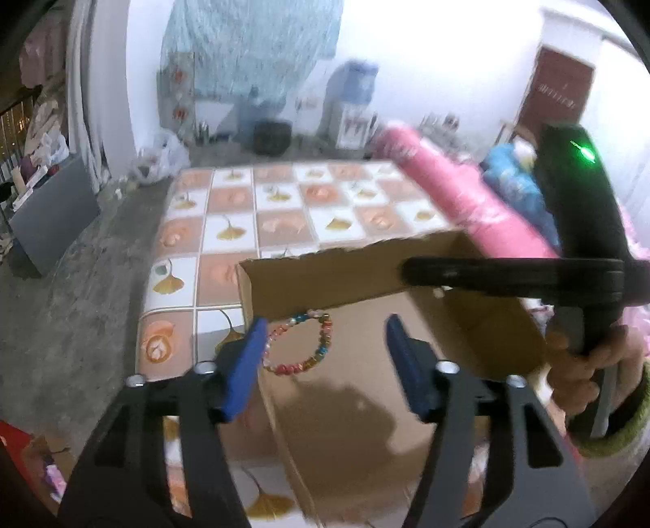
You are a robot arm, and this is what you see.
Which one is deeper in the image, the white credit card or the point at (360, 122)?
Not in the image

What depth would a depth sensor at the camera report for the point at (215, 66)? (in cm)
Roughly 130.3 cm

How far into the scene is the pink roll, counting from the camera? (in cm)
Roughly 56.0 cm

